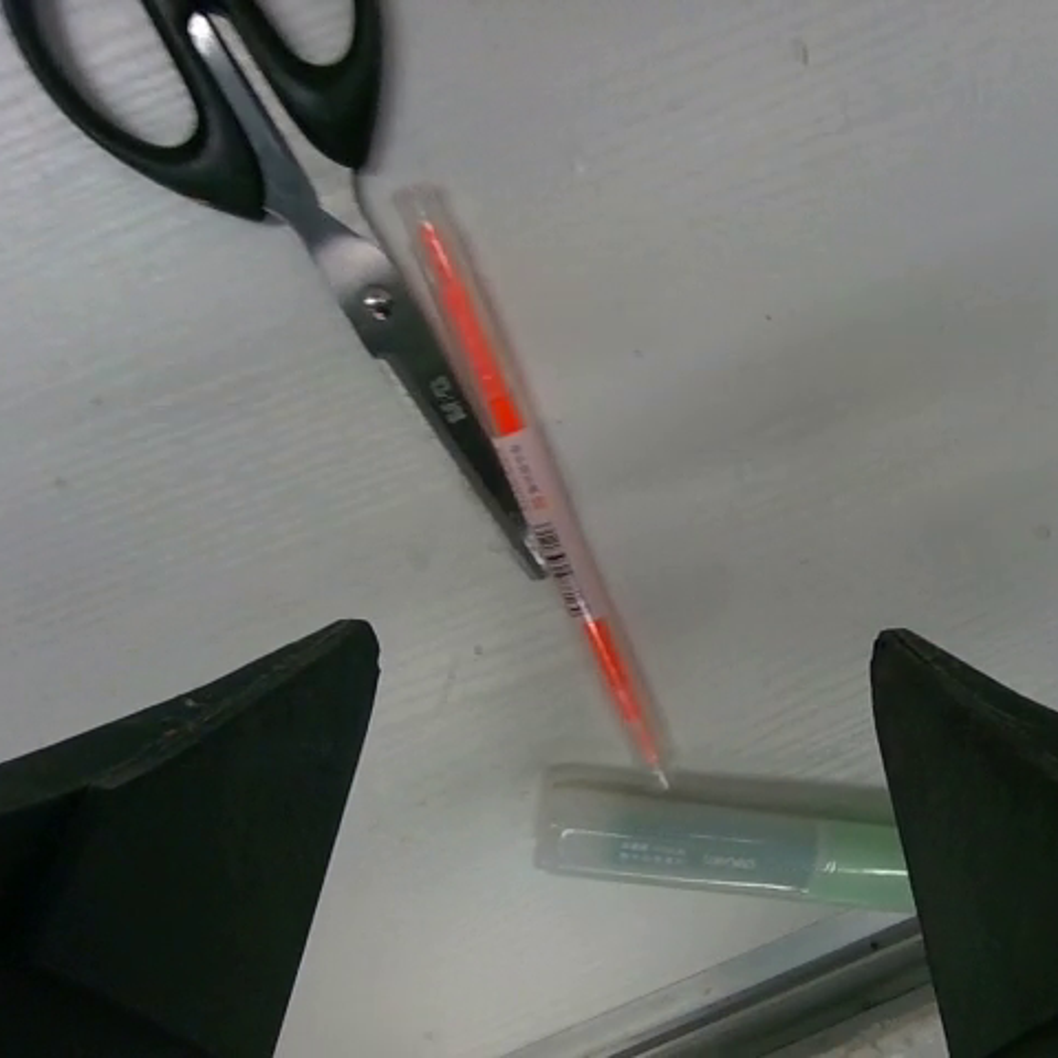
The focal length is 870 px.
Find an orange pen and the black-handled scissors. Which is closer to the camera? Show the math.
Orange pen: pixel (474, 342), depth ≈ 18.2 cm
Black-handled scissors: pixel (234, 164), depth ≈ 16.2 cm
Comparison: 16.2 < 18.2
Closer to the camera: black-handled scissors
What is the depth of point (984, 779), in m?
0.098
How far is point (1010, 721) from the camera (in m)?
0.099
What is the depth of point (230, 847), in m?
0.099
